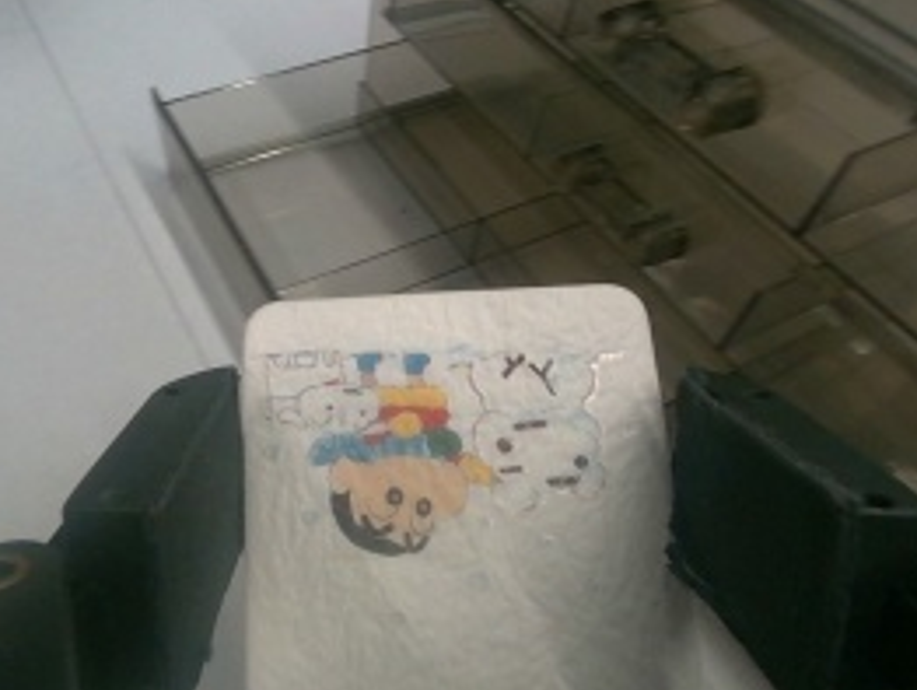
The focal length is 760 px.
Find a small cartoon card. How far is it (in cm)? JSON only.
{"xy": [467, 600], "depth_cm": 8.3}
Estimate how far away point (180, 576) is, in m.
0.07
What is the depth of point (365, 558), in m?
0.08
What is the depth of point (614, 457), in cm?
8.7
